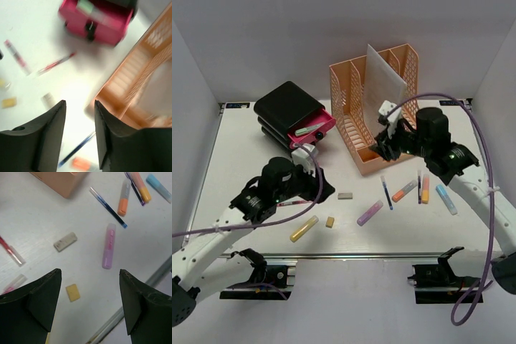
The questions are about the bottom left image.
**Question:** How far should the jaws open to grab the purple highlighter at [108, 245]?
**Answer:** 0.024 m

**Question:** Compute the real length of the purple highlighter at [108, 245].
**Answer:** 0.118 m

